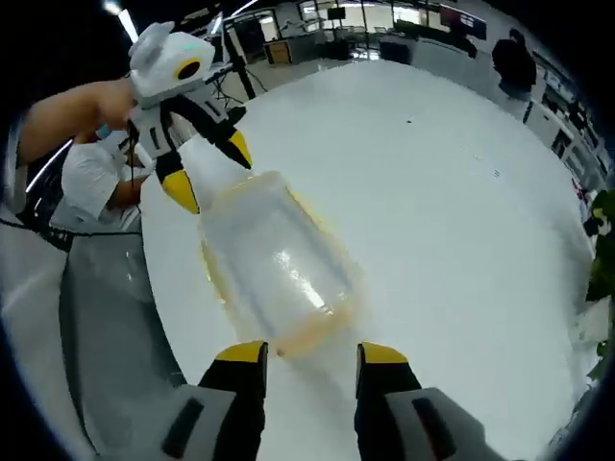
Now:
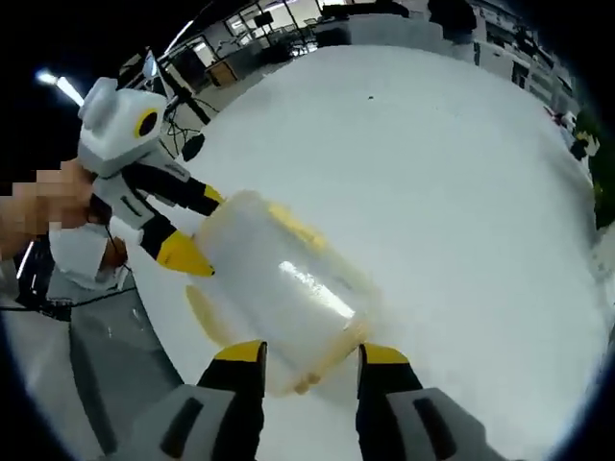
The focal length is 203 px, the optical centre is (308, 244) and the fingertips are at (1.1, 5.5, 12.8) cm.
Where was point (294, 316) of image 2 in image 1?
[287, 285]
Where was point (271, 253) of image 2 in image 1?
[281, 229]
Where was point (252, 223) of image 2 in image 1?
[272, 200]
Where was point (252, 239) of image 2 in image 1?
[267, 211]
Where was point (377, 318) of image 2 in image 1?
[359, 308]
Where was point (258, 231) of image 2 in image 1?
[276, 209]
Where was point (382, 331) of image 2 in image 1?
[362, 322]
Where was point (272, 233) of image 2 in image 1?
[287, 213]
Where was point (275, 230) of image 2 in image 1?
[290, 209]
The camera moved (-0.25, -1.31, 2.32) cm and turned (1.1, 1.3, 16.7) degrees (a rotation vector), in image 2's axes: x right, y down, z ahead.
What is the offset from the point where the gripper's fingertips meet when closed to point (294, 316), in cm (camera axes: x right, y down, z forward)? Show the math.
Match in image 1: (287, 285)
Lens distortion: too large to triangulate
Depth ≈ 17.1 cm
Right of the camera ≈ -1.2 cm
Down from the camera ≈ 6.3 cm
From the fingertips = (right, down, depth) − fingertips = (-1.2, 6.3, 17.1) − (1.1, 5.5, 12.8) = (-2.3, 0.8, 4.3) cm
Would the fingertips close on that exact spot? no
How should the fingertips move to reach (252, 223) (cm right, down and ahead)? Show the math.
Match in image 1: (272, 200)
Lens distortion: small
Without the rotation = (272, 200) rotated by (-1.1, -1.3, -16.7) degrees = (257, 217)
Disparity in y = 217 − 223 = -6 px, too small to triangulate
Depth ≈ 21.9 cm
Right of the camera ≈ -6.2 cm
Down from the camera ≈ -2.4 cm
From the fingertips = (right, down, depth) − fingertips = (-6.2, -2.4, 21.9) − (1.1, 5.5, 12.8) = (-7.3, -7.9, 9.1) cm
Would the fingertips close on that exact spot? no
